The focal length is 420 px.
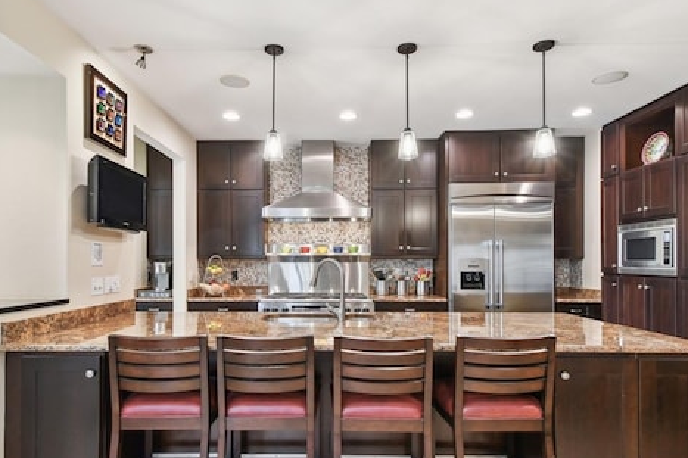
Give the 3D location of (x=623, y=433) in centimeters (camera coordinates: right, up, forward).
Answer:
(127, -94, 195)

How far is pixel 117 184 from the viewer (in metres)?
2.60

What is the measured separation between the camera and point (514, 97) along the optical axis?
140 inches

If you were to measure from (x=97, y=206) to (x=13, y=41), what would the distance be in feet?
2.87

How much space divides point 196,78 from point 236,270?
2446mm

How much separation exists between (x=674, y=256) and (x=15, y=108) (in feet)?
15.2

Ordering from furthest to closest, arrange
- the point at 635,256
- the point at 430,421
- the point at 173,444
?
the point at 635,256 > the point at 173,444 > the point at 430,421

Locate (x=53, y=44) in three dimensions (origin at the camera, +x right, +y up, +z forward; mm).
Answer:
(-1550, 977, 2249)

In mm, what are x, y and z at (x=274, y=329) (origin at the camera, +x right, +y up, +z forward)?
(-377, -543, 2246)

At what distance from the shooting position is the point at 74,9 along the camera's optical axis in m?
2.22

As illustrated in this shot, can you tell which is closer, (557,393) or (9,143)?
(557,393)

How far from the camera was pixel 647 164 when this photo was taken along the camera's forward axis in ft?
12.4

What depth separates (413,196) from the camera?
4.76 metres

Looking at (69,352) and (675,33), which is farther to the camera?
(675,33)

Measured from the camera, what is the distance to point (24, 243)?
229 centimetres

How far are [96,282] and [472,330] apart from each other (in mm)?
2263

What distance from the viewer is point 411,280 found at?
4.95 m

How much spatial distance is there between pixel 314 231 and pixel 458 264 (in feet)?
5.47

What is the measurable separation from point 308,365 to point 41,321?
1433 millimetres

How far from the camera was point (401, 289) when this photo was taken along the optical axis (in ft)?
15.6

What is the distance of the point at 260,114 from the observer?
3851 millimetres

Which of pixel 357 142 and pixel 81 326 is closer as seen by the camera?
pixel 81 326

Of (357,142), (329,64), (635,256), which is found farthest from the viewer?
(357,142)
